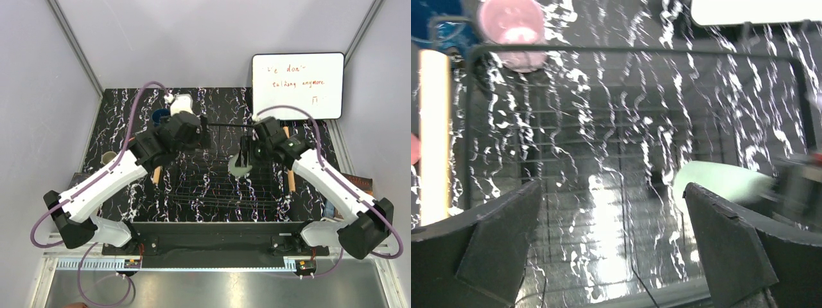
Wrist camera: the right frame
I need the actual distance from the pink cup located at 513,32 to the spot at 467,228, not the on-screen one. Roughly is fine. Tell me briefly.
About 17 inches apart.

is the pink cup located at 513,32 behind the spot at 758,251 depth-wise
yes

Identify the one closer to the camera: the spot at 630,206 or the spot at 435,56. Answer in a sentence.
I'd say the spot at 435,56.

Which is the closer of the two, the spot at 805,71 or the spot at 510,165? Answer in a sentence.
The spot at 510,165 is closer to the camera.

